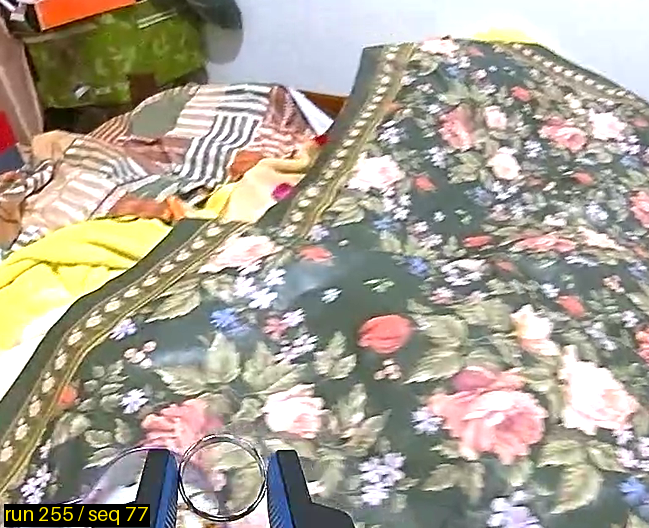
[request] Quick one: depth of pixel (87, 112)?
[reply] ~152.4 cm.
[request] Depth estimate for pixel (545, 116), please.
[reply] ~65.4 cm.
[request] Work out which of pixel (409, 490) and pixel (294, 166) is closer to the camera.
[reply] Pixel (409, 490).
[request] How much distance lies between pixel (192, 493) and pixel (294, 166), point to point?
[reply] ~51.6 cm.
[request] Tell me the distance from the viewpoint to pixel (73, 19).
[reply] ~124.8 cm.
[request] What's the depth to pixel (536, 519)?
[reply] ~21.2 cm.
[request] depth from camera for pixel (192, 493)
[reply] ~21.1 cm.
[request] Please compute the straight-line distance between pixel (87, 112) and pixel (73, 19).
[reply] ~35.7 cm.
